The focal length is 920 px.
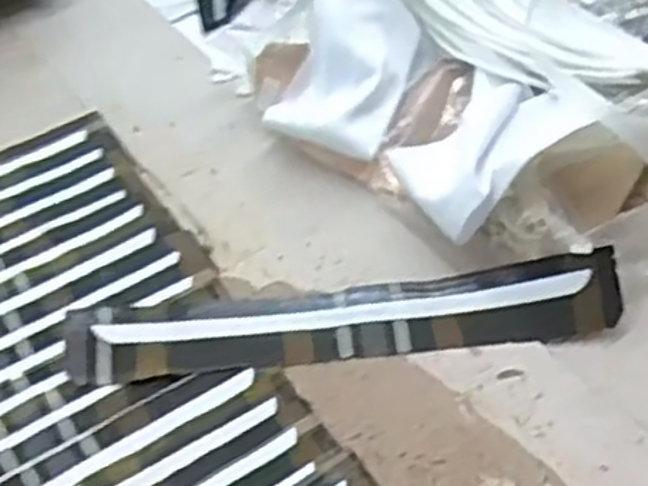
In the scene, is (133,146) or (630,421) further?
(133,146)

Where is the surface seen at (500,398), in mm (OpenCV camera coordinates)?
(81, 71, 417)

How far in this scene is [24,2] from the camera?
58.3cm

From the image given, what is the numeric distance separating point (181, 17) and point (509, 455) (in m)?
0.340

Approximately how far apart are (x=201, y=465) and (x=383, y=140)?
0.648 ft

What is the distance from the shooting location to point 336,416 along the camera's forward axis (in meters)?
0.412

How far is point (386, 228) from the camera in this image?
0.478 m

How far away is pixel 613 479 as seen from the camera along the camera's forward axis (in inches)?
15.29

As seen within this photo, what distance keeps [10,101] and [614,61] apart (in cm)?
33.6

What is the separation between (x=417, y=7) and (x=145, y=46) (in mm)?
163

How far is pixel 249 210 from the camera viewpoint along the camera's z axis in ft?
1.612

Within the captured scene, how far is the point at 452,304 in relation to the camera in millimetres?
447

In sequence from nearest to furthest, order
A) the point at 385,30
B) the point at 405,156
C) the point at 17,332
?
the point at 17,332 → the point at 405,156 → the point at 385,30

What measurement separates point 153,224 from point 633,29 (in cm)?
30.1

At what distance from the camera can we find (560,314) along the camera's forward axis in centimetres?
44.2

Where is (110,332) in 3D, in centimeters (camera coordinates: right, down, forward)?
(-10.0, 4.2, 43.3)

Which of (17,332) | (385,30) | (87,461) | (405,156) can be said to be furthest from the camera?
(385,30)

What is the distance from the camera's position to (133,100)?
1.772ft

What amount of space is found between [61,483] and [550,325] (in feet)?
0.773

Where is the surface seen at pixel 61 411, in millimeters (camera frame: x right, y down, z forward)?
(-117, 75, 411)

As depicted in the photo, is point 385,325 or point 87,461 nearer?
point 87,461

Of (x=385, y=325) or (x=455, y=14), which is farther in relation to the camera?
(x=455, y=14)

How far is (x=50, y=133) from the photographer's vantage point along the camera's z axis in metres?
0.529
